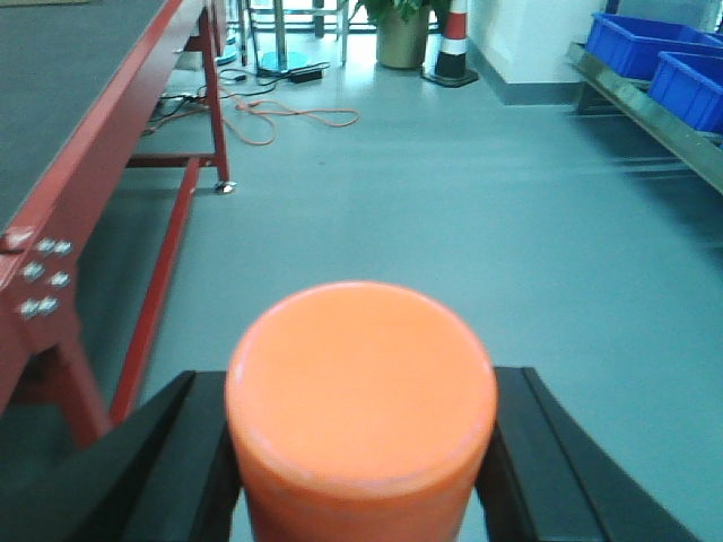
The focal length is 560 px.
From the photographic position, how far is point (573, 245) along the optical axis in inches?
73.12

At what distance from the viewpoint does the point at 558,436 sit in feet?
0.318

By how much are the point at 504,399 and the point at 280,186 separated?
202.2cm

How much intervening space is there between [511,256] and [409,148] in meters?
0.753

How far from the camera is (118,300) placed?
157.5cm

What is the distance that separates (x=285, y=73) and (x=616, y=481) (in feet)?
9.395

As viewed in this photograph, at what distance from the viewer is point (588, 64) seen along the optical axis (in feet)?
7.597

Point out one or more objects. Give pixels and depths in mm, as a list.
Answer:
- orange cylinder [362, 418]: 90 mm

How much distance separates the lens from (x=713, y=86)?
1.762 meters

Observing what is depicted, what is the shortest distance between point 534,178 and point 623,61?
1.784 ft

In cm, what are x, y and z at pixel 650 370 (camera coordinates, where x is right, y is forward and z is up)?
(77.9, 145.3, -32.1)

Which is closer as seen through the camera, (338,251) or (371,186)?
(338,251)

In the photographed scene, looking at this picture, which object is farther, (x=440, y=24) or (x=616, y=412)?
(x=440, y=24)

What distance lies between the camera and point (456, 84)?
2.816 metres

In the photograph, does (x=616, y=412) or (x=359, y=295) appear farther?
(x=616, y=412)

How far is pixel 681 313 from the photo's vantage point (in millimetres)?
1628

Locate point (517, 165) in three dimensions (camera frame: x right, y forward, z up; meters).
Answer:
(0.686, 2.261, 0.329)

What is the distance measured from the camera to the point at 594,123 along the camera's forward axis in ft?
8.447
